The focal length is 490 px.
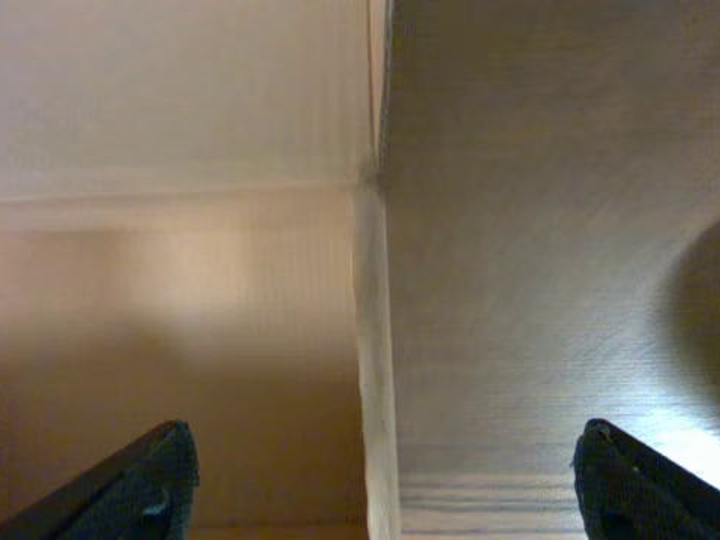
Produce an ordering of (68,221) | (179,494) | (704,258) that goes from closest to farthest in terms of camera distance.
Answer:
(179,494) → (704,258) → (68,221)

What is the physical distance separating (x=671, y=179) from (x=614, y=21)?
66 mm

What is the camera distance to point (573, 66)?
0.611 feet

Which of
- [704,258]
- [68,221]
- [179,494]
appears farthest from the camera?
[68,221]

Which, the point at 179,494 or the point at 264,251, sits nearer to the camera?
the point at 179,494

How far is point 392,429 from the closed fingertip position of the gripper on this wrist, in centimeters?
11.8

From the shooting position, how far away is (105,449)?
0.720 feet

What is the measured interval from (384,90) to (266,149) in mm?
53

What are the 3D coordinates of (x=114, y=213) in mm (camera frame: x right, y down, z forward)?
(-101, -23, 209)

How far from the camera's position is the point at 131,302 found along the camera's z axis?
21.2 cm

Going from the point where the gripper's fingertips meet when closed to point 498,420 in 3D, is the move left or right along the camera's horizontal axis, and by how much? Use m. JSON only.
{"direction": "right", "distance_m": 0.053}

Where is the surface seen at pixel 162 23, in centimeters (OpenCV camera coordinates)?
(-7.8, -9.8, 19.9)

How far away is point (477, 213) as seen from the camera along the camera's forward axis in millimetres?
195

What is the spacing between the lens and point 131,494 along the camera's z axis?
7.5 cm

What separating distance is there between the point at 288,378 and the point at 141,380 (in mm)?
64

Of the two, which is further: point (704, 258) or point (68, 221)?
point (68, 221)

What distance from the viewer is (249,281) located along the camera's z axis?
0.206m

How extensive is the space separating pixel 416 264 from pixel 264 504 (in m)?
0.124

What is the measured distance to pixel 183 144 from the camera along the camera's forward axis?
0.667 ft

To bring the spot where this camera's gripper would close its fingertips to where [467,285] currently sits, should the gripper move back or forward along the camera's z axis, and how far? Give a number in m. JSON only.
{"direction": "forward", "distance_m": 0.104}

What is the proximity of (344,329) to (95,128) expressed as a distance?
13.1 centimetres

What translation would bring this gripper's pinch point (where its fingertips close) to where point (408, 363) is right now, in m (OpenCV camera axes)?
(0.015, 0.005, 0.109)

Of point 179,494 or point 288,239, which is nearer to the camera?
point 179,494

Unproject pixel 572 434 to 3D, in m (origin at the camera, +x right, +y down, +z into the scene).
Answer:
(0.091, 0.070, 0.201)

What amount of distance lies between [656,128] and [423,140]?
93 mm

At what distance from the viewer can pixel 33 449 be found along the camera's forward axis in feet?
0.729

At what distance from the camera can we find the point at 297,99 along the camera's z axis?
197 mm
